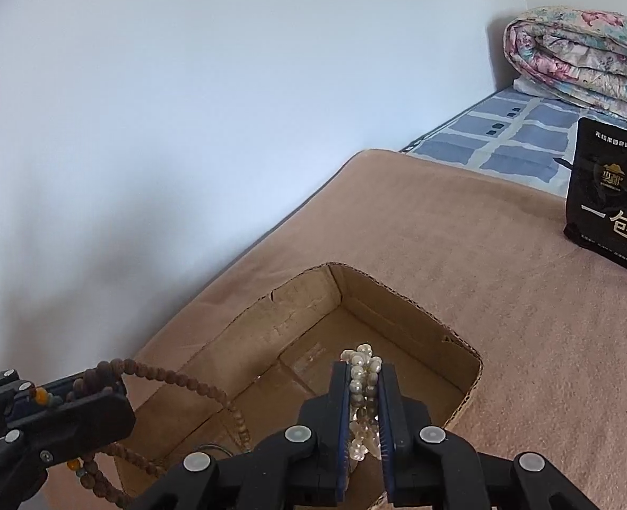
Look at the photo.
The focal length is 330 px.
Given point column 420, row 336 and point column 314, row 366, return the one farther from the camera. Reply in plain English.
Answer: Probably point column 314, row 366.
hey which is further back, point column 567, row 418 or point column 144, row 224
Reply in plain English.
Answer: Point column 144, row 224 sits farther back.
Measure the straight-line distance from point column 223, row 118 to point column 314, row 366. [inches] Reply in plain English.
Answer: Straight line: 12.1 inches.
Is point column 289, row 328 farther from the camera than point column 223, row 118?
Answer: no
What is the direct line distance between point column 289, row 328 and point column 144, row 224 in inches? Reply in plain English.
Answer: Roughly 8.5 inches.
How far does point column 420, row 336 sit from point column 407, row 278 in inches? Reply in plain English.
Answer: Close to 4.1 inches.
